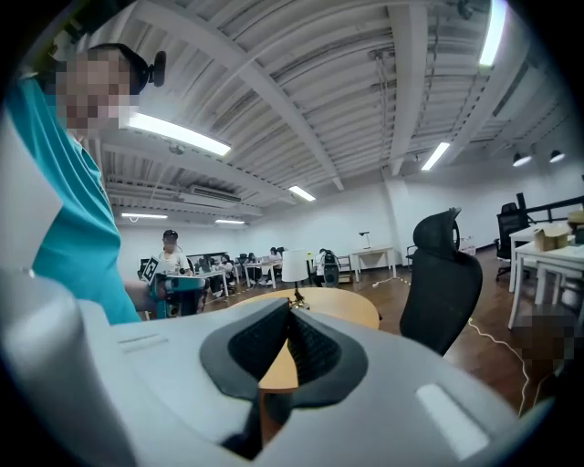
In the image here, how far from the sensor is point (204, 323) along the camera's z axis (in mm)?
65

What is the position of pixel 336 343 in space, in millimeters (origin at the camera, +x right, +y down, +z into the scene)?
(25, 63, 59)

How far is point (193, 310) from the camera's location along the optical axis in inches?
9.82

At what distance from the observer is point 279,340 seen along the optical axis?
0.091m

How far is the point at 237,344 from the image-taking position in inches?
2.30

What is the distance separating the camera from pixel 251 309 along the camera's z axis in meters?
0.086

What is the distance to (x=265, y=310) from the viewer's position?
87 millimetres

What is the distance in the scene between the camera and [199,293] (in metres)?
0.251

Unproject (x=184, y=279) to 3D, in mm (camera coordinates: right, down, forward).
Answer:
(-223, 118, 247)

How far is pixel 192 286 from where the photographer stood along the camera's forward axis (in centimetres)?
24.7

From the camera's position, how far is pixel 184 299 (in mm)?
239
